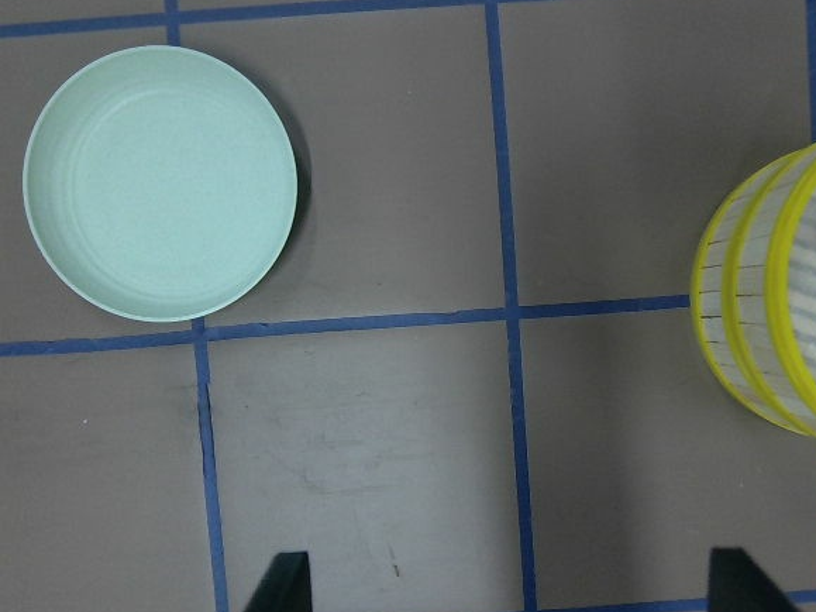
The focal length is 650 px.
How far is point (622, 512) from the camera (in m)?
0.508
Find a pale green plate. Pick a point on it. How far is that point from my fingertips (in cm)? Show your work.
Where the fingertips would meet: at (505, 565), depth: about 16.0 cm
Pale green plate: at (161, 174), depth: about 49.3 cm
Ahead = object depth - fingertip depth = 49.3 - 16.0 = 33.3 cm
Right of the fingertips: about -23.6 cm
Down from the fingertips: about -17.4 cm
Distance = sqrt(ahead^2 + right^2 + down^2) = sqrt(33.3^2 + (-23.6)^2 + (-17.4)^2) = 44.4 cm
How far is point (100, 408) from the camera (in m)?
0.503
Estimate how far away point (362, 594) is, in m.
0.510
